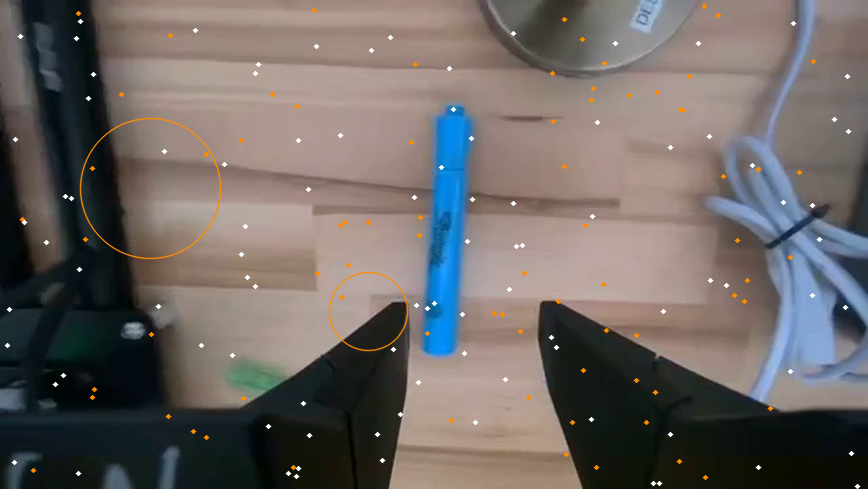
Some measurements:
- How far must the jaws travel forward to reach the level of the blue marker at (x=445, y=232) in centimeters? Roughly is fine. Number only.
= 10
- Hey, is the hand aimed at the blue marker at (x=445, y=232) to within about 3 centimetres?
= Yes
